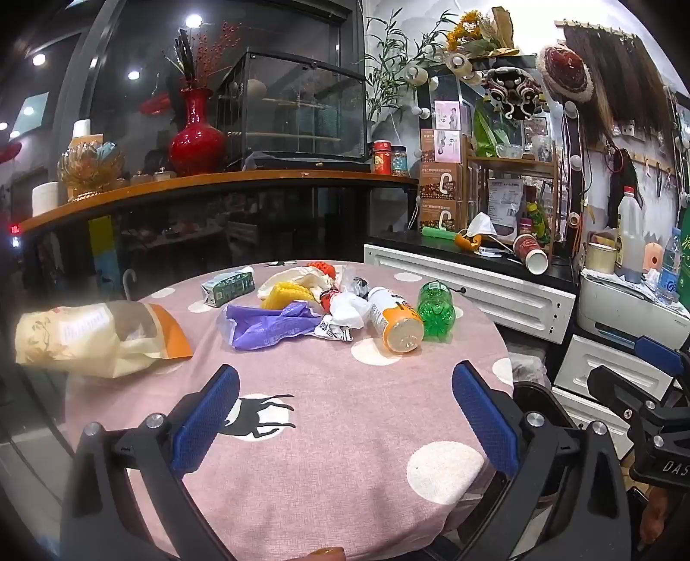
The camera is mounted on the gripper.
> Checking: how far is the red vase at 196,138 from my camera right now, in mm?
approx. 723 mm
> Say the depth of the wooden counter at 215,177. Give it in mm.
approx. 602 mm
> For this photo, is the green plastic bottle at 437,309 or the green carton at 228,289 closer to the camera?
the green plastic bottle
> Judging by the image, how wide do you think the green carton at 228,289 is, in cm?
approx. 5.9 cm
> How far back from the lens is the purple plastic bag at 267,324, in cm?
approx. 35.0 cm
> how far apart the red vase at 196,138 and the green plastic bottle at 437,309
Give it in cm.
approx. 94.6 cm
